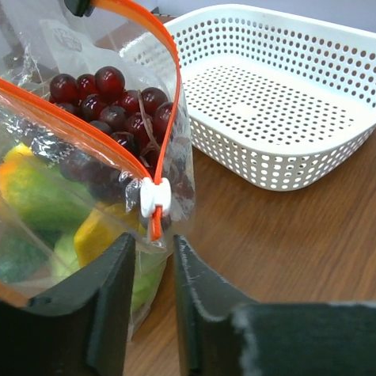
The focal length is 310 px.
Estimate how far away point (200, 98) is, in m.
0.481
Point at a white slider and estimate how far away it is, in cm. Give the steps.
Pixel: (154, 198)
Edges: (140, 197), (171, 197)
Size in the image = 171 - 140 = 31 px
True size ~ 1.4 cm
Depth = focal length * true size / size in the image = 310 * 1.4 / 31 = 14.0 cm
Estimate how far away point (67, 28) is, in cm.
21.6
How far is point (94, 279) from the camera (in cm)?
9.2
